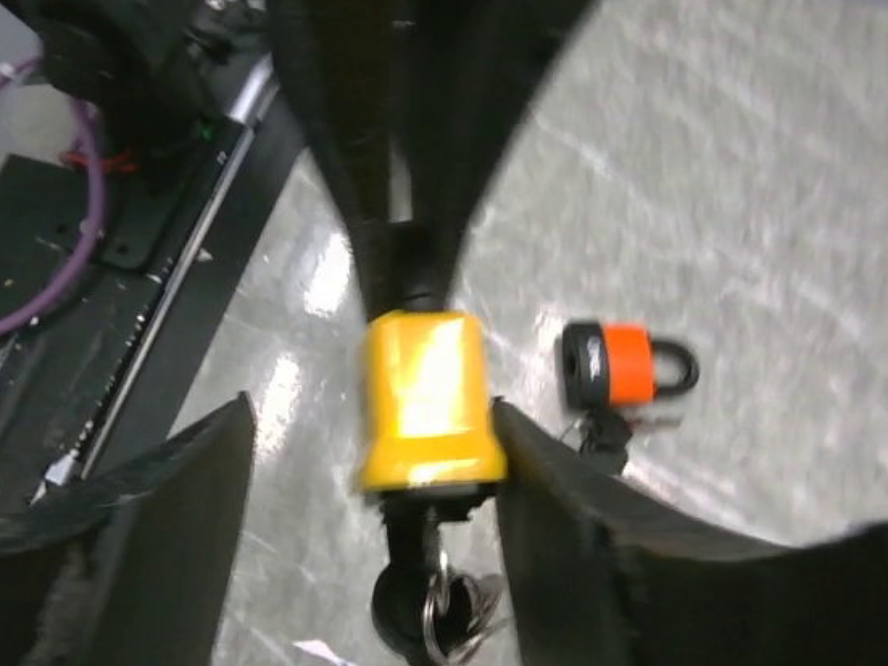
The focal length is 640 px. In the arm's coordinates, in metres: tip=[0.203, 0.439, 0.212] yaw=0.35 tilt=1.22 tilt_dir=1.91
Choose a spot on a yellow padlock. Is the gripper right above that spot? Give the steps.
Yellow padlock: pixel (434, 439)
Going straight down, the gripper lands at: (368, 418)
Error right in the picture ≈ 0.013 m
Error up in the picture ≈ -0.011 m
Picture right, in the arm's axes = (cos(yaw), sin(yaw)) = (cos(0.35), sin(0.35)) = (0.939, 0.343)
Picture up, in the arm's axes = (-sin(yaw), cos(yaw)) = (-0.343, 0.939)
Move = error right × picture right + error up × picture up = 0.013 × (0.939, 0.343) + (-0.011) × (-0.343, 0.939) = (0.016, -0.006) m
New position = tip + move = (0.203, 0.439) + (0.016, -0.006) = (0.219, 0.433) m
Length of the move = √(0.016² + (-0.006)²) = 0.017 m
Lined up (within 0.02 m)? 0.017 < 0.02, so yes
